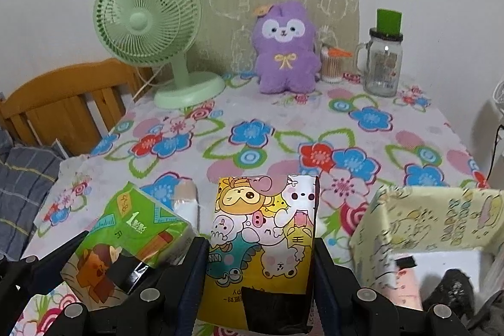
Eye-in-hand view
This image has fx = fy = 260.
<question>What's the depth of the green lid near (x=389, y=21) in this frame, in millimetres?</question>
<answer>393 mm</answer>
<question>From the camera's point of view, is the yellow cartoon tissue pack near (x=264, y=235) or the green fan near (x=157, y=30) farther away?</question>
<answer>The green fan</answer>
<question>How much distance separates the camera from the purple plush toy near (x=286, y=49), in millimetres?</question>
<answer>484 mm</answer>
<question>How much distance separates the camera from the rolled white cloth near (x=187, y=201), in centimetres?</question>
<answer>30.6 cm</answer>
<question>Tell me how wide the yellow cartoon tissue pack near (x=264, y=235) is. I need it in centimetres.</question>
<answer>4.4 cm</answer>
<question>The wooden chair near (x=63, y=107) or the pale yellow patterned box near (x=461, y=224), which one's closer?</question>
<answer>The pale yellow patterned box</answer>
